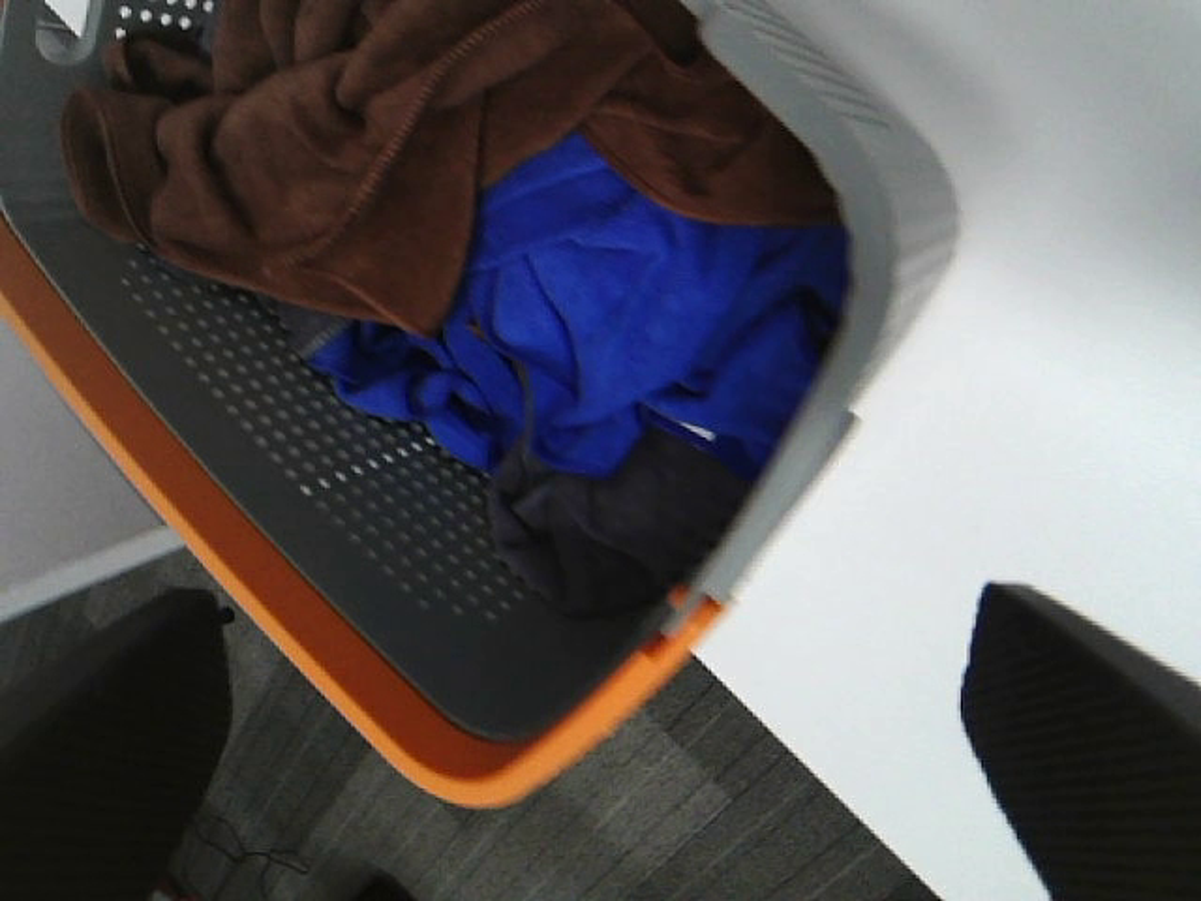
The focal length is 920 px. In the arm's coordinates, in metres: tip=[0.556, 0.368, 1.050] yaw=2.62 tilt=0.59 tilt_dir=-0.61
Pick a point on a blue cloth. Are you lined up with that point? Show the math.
Blue cloth: pixel (620, 320)
Where the gripper would land: (1024, 293)
Error right in the image ≈ -0.141 m
Error up in the image ≈ -0.017 m
Image right, in the arm's axes = (cos(yaw), sin(yaw)) = (cos(2.62), sin(2.62)) = (-0.867, 0.498)
Image up, in the arm's axes = (-sin(yaw), cos(yaw)) = (-0.498, -0.867)
Move = error right * image right + error up * image up = -0.141 * (-0.867, 0.498) + (-0.017) * (-0.498, -0.867) = (0.131, -0.055) m
Goal = tip + move = (0.556, 0.368) + (0.131, -0.055) = (0.687, 0.313) m
Length of the move = sqrt(0.131^2 + (-0.055)^2) = 0.142 m
Lined up (within 0.02 m)? 0.142 >= 0.02, so no
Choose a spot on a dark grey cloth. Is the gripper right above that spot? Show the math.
Dark grey cloth: pixel (620, 534)
Where the gripper would land: (1024, 293)
Error right in the image ≈ -0.138 m
Error up in the image ≈ -0.114 m
Image right, in the arm's axes = (cos(yaw), sin(yaw)) = (cos(2.62), sin(2.62)) = (-0.867, 0.498)
Image up, in the arm's axes = (-sin(yaw), cos(yaw)) = (-0.498, -0.867)
Move = error right * image right + error up * image up = -0.138 * (-0.867, 0.498) + (-0.114) * (-0.498, -0.867) = (0.176, 0.030) m
Goal = tip + move = (0.556, 0.368) + (0.176, 0.030) = (0.732, 0.398) m
Length of the move = sqrt(0.176^2 + 0.030^2) = 0.179 m
Lined up (within 0.02 m)? 0.179 >= 0.02, so no
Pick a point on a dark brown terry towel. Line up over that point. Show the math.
Dark brown terry towel: pixel (359, 151)
Where the gripper would land: (1024, 293)
Error right in the image ≈ -0.238 m
Error up in the image ≈ 0.048 m
Image right, in the arm's axes = (cos(yaw), sin(yaw)) = (cos(2.62), sin(2.62)) = (-0.867, 0.498)
Image up, in the arm's axes = (-sin(yaw), cos(yaw)) = (-0.498, -0.867)
Move = error right * image right + error up * image up = -0.238 * (-0.867, 0.498) + 0.048 * (-0.498, -0.867) = (0.182, -0.160) m
Goal = tip + move = (0.556, 0.368) + (0.182, -0.160) = (0.738, 0.208) m
Length of the move = sqrt(0.182^2 + (-0.160)^2) = 0.242 m
Lined up before the move (within 0.02 m)? 0.242 >= 0.02, so no
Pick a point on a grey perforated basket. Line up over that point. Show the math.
Grey perforated basket: pixel (244, 376)
Where the gripper would land: (1024, 293)
Error right in the image ≈ -0.314 m
Error up in the image ≈ -0.058 m
Image right, in the arm's axes = (cos(yaw), sin(yaw)) = (cos(2.62), sin(2.62)) = (-0.867, 0.498)
Image up, in the arm's axes = (-sin(yaw), cos(yaw)) = (-0.498, -0.867)
Move = error right * image right + error up * image up = -0.314 * (-0.867, 0.498) + (-0.058) * (-0.498, -0.867) = (0.301, -0.106) m
Goal = tip + move = (0.556, 0.368) + (0.301, -0.106) = (0.857, 0.262) m
Length of the move = sqrt(0.301^2 + (-0.106)^2) = 0.319 m
Lined up before the move (within 0.02 m)? 0.319 >= 0.02, so no
